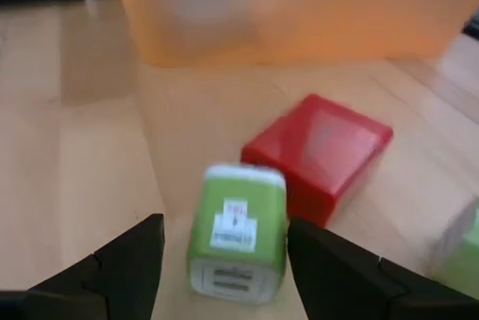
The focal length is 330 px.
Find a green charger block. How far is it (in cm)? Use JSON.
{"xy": [236, 243], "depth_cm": 10.2}
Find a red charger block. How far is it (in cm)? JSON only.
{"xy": [324, 143], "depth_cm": 13.8}
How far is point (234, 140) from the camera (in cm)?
18.1
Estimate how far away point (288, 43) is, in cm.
22.8
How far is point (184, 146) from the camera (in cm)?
17.8
